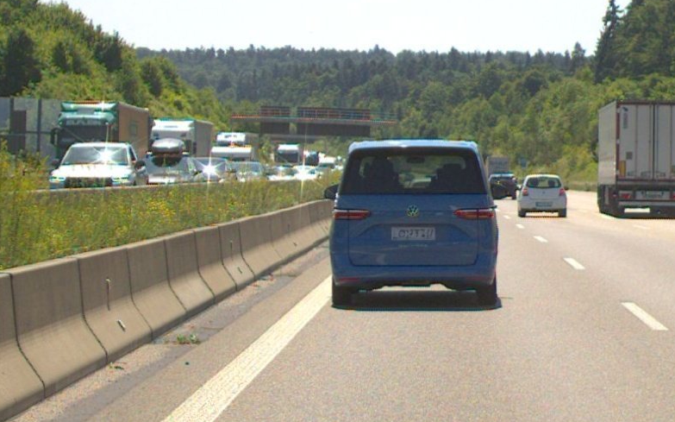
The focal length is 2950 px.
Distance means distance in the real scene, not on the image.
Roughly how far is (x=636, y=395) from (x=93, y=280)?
486cm

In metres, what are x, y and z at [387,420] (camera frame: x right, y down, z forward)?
(0.30, 1.22, 17.40)

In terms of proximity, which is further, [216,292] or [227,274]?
[227,274]

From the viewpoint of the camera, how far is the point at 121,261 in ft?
79.5

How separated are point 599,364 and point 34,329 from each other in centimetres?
511

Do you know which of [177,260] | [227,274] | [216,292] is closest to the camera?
[177,260]

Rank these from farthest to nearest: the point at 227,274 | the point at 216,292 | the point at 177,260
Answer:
the point at 227,274 → the point at 216,292 → the point at 177,260

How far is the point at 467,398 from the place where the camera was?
18985mm

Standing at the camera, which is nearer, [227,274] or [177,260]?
[177,260]

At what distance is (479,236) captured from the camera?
103 feet

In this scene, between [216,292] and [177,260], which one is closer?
[177,260]

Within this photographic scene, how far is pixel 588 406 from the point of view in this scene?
1864cm

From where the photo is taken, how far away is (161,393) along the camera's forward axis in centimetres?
1947

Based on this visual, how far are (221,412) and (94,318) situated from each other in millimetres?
4360

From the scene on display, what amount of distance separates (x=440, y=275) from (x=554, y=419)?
542 inches

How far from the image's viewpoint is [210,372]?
70.7 ft

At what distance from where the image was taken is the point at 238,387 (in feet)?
64.8

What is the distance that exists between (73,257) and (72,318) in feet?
2.27

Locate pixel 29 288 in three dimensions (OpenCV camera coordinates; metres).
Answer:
(-2.00, 0.50, 19.30)

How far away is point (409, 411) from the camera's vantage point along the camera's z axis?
713 inches

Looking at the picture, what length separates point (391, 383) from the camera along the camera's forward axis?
20.5 m

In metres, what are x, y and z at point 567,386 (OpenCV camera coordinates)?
(1.55, 1.17, 19.86)

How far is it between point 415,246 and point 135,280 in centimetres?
699
